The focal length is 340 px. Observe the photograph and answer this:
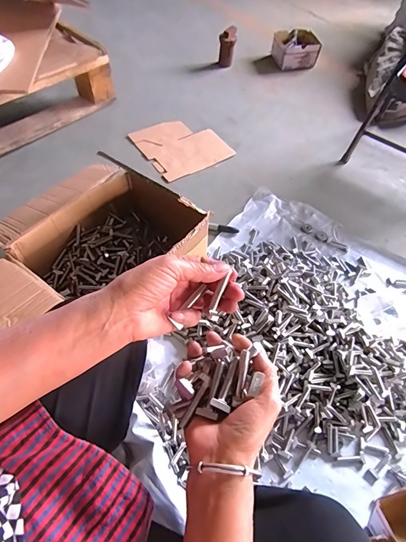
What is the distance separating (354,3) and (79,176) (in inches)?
75.70

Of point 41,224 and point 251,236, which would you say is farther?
point 251,236

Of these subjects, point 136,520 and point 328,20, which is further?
point 328,20

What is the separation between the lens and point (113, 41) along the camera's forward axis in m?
1.520

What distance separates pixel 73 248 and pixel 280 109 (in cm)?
93.2

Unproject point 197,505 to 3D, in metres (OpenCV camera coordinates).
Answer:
(-0.004, 0.188, 0.263)

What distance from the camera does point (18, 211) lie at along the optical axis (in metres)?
0.773

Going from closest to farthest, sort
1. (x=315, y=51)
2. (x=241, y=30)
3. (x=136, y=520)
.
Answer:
1. (x=136, y=520)
2. (x=315, y=51)
3. (x=241, y=30)

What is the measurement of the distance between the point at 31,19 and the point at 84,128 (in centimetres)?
40.6

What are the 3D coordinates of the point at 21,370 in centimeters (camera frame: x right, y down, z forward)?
(-14.2, 7.8, 26.3)

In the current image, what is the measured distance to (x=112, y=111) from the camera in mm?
1252

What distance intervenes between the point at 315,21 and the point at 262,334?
72.14 inches

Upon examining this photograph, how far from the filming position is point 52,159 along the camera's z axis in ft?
3.647

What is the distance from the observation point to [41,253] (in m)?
0.741

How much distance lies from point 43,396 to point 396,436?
26.06 inches

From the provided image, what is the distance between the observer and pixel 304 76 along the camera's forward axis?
1.473 meters

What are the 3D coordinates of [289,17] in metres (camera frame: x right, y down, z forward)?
(0.442, -1.284, 1.820)

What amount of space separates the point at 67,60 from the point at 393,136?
1.130 meters

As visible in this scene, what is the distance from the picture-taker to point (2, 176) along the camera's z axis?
1044 millimetres

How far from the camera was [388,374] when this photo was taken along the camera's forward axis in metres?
0.691

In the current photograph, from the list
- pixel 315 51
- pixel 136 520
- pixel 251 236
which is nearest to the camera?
pixel 136 520

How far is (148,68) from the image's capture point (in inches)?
57.90

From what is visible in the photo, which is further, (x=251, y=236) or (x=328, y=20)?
(x=328, y=20)
